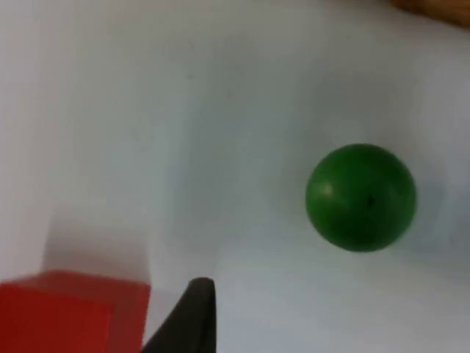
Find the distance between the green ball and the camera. 17.7 cm
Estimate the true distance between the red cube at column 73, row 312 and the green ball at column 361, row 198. 12.0 cm
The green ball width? 4.4 cm
